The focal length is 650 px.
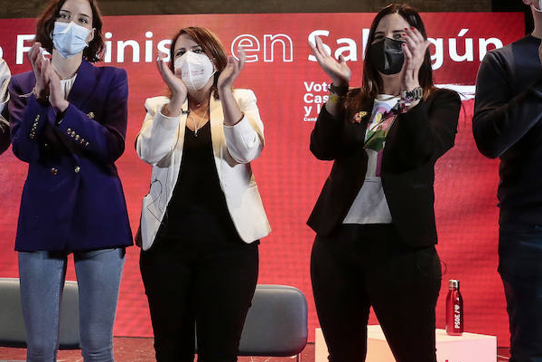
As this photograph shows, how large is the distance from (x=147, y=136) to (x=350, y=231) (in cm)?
67

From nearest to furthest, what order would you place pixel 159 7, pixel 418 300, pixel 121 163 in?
pixel 418 300 → pixel 121 163 → pixel 159 7

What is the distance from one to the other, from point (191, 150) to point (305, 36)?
4.81 metres

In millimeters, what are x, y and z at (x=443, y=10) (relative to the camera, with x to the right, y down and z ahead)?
(1795, -1807, 7825)

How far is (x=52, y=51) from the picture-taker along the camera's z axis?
214 cm

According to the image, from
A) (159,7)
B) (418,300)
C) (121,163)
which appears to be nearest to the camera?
(418,300)

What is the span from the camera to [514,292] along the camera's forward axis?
201 cm

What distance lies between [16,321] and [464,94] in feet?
7.16

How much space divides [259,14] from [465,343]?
15.2ft

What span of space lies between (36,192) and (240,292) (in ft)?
2.43

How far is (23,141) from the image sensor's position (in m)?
1.99

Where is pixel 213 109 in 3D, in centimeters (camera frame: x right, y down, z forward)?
(-19, -23, 214)

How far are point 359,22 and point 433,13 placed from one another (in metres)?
0.71

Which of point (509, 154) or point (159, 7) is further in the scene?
point (159, 7)

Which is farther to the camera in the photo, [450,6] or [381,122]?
[450,6]

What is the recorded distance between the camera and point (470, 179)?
6536 millimetres

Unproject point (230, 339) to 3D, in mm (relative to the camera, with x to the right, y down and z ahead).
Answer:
(-123, 486, 1976)

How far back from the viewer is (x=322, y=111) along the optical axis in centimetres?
208

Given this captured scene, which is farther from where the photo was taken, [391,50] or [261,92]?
[261,92]

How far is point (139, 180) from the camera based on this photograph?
620cm

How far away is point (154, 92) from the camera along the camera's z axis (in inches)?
251

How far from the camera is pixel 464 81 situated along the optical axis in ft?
21.9

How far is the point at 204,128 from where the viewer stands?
211 centimetres
